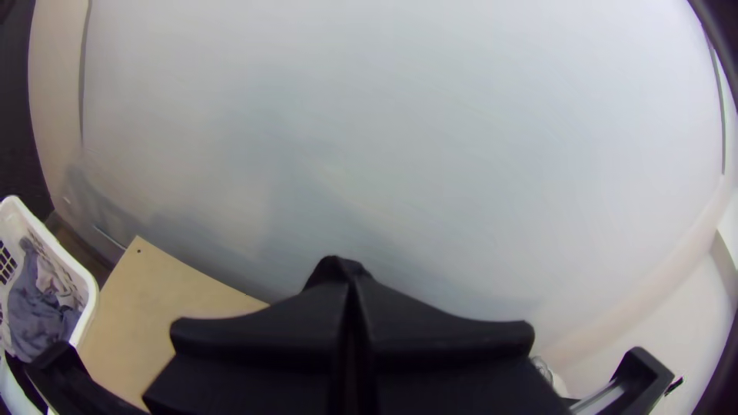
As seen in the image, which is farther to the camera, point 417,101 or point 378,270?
point 378,270

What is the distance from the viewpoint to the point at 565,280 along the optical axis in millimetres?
525

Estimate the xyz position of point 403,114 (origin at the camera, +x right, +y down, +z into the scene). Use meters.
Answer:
(0.072, -0.133, 0.341)

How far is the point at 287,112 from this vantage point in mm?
356

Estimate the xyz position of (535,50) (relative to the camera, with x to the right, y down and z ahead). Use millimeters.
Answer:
(249, -218, 241)

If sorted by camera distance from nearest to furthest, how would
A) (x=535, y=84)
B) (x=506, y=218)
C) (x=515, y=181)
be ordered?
(x=535, y=84), (x=515, y=181), (x=506, y=218)

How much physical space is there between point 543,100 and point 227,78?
46.5 centimetres

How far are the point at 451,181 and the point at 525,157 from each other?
13.2 cm

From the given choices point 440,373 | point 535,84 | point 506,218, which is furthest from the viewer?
point 506,218

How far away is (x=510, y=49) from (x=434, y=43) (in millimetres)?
107

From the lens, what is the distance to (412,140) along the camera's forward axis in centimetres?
36.2

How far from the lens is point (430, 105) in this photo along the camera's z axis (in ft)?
1.070

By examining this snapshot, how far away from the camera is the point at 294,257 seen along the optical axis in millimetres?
545

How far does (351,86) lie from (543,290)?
68.7 cm

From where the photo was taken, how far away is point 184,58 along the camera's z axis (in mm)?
302

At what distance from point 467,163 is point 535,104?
0.144 m

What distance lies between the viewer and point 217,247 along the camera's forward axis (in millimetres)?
553

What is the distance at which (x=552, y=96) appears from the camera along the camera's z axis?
0.903 feet

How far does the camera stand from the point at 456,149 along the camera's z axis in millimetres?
360

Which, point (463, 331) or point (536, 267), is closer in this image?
point (463, 331)

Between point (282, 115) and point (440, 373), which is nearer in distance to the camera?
point (440, 373)

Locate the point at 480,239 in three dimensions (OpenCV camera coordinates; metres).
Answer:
(0.250, 0.052, 0.466)

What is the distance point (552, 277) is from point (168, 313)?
2.745 ft
